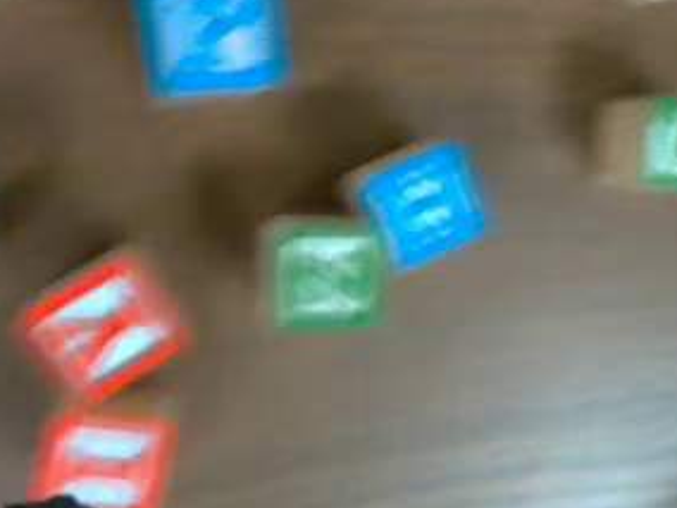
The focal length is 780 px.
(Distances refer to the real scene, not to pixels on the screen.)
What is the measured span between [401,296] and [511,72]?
0.284 feet

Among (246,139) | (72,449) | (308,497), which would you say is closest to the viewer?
(72,449)

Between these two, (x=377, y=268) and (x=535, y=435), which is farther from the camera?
(x=535, y=435)

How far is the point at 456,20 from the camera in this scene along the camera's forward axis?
257 millimetres

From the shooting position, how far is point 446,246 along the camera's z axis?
236mm

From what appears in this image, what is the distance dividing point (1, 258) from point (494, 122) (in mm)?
158

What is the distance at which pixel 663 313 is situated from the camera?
0.289m

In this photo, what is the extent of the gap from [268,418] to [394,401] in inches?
1.70

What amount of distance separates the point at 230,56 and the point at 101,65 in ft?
0.150

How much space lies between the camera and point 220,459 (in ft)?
0.864

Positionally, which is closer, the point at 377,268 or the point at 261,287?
the point at 377,268

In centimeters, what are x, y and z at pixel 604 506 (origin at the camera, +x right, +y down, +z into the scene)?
(10.6, 10.2, 29.7)

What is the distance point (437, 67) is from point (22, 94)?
0.123m

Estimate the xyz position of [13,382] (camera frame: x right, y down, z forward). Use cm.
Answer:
(-9.4, 3.8, 24.8)

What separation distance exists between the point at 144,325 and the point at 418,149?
98 mm

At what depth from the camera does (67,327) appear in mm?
219

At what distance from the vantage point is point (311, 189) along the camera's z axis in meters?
0.256

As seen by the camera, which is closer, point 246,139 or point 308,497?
point 246,139

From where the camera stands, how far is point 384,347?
10.59 inches

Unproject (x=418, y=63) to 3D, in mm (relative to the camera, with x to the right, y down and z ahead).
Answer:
(27, -63, 257)

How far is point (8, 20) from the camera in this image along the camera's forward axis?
234 millimetres

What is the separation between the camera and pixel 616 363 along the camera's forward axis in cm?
28.8

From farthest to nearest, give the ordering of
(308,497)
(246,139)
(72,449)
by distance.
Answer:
1. (308,497)
2. (246,139)
3. (72,449)
